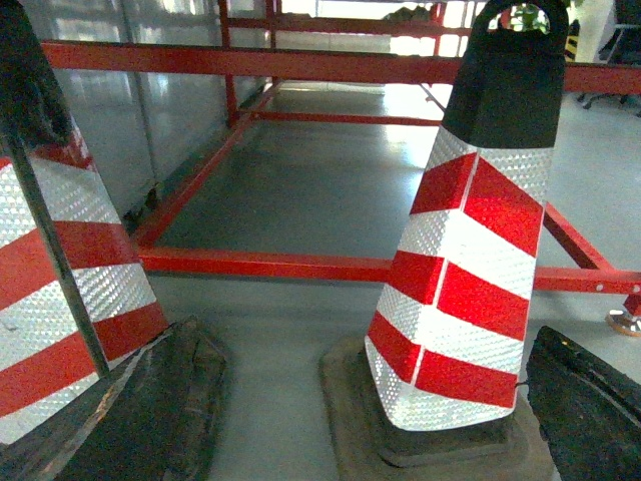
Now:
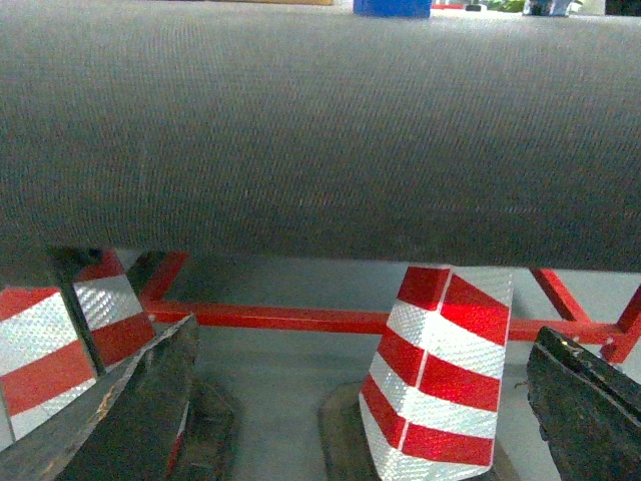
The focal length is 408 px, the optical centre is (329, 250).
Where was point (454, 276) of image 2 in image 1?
[480, 161]
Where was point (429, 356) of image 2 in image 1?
[449, 265]
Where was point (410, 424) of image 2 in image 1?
[425, 351]
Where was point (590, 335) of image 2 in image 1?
[614, 283]
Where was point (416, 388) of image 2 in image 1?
[433, 306]
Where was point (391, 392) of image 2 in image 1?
[403, 320]
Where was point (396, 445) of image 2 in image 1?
[408, 379]
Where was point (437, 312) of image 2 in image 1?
[460, 209]
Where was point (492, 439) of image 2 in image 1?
[516, 375]
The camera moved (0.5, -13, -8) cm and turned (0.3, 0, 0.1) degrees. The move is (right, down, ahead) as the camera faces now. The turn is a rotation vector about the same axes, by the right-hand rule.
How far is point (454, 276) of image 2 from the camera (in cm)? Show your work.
In image 1: (480, 161)
Lens distortion: small
Without the rotation = (480, 161) rotated by (-0.3, 0, -0.1) degrees = (480, 163)
Shift in y = 163 - 276 = -113 px
Pixels from centre = 163 - 250 = -87 px
Depth = (focal length * move down - pixels from centre * move ahead) / shift = (408 * (-13) - (-87) * (-8)) / (-113) = (-5304 - 696) / (-113) = -6000 / (-113) = 53.1 cm
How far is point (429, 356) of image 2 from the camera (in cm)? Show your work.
In image 1: (449, 265)
Lens distortion: small
Without the rotation = (449, 265) rotated by (-0.3, 0, -0.1) degrees = (449, 267)
Shift in y = 267 - 356 = -89 px
Pixels from centre = 267 - 250 = 17 px
Depth = (focal length * move down - pixels from centre * move ahead) / shift = (408 * (-13) - 17 * (-8)) / (-89) = (-5304 - (-136)) / (-89) = -5168 / (-89) = 58.1 cm
